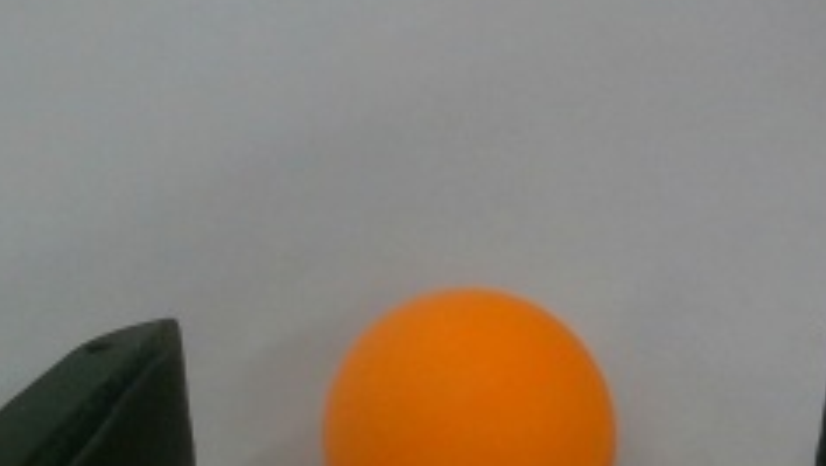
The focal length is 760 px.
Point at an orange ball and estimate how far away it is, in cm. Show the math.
Pixel: (470, 422)
Endpoints: (323, 437), (614, 437)
Apparent span = 614 - 323 = 291 px
Physical span ≈ 3.8 cm
Depth = focal length × physical span / apparent span = 760 × 3.8 / 291 = 9.9 cm
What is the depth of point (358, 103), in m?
0.172
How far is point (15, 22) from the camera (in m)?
0.171
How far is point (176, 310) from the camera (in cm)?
13.5
